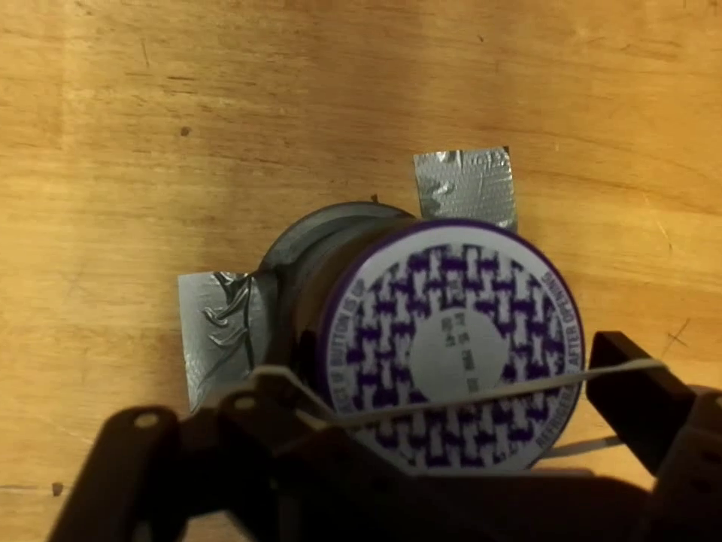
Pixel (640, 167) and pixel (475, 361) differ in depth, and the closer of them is pixel (475, 361).
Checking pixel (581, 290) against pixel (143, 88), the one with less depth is pixel (143, 88).
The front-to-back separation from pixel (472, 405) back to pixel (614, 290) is 6.1 in.
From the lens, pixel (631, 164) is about 11.2 in away.
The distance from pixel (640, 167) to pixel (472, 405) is 8.4 in.
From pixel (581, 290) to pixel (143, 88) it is 9.0 in.
